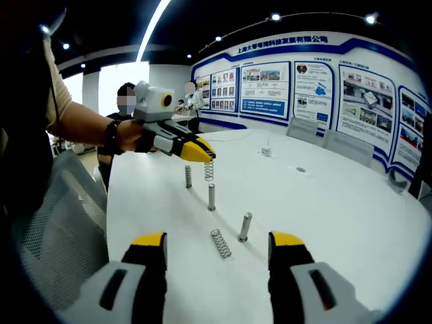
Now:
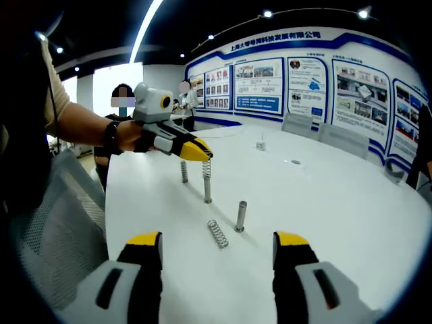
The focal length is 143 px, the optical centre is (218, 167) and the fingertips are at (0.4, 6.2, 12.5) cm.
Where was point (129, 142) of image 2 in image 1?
[130, 141]
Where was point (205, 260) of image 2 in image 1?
[207, 270]
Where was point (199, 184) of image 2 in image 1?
[203, 191]
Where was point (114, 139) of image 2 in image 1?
[114, 138]
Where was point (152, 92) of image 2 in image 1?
[153, 91]
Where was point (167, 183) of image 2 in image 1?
[170, 188]
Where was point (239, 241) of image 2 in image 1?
[242, 252]
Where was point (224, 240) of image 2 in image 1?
[227, 250]
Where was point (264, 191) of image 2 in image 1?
[268, 199]
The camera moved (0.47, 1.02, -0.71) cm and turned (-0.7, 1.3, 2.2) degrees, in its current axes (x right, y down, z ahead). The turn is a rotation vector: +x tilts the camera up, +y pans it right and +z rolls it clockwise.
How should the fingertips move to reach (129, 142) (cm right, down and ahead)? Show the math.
Match in image 1: (130, 141)
Lens distortion: too large to triangulate
Estimated depth ≈ 24.4 cm
Right of the camera ≈ -18.0 cm
Down from the camera ≈ -5.1 cm
From the fingertips = (right, down, depth) − fingertips = (-18.0, -5.1, 24.4) − (0.4, 6.2, 12.5) = (-18.4, -11.3, 11.9) cm
Between the fingers? no
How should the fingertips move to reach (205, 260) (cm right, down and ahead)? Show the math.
Match in image 1: (207, 270)
Lens distortion: too large to triangulate
Estimated depth ≈ 16.6 cm
Right of the camera ≈ -1.8 cm
Down from the camera ≈ 13.0 cm
From the fingertips = (right, down, depth) − fingertips = (-1.8, 13.0, 16.6) − (0.4, 6.2, 12.5) = (-2.2, 6.8, 4.1) cm
Between the fingers? no
